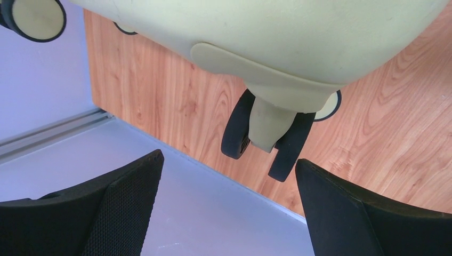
Question: Were the two exactly the same model, which would appear tinier in this gripper's view, the black-and-cream caster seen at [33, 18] or the wheel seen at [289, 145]?
Answer: the black-and-cream caster

Question: Exchanging the wheel with the black-and-cream caster, does the wheel travel toward the image's left or right side?
Answer: left

Question: From the camera, which is not to the right of the other, the wheel or the black-and-cream caster?
Answer: the black-and-cream caster

Question: If the rule is 'grab the wheel unless it is farther from the camera than the black-and-cream caster', should the wheel be grabbed?
Answer: yes

Question: Pulling a blind down over this picture from the top, which disappears first: the wheel or the black-and-cream caster?
Answer: the black-and-cream caster

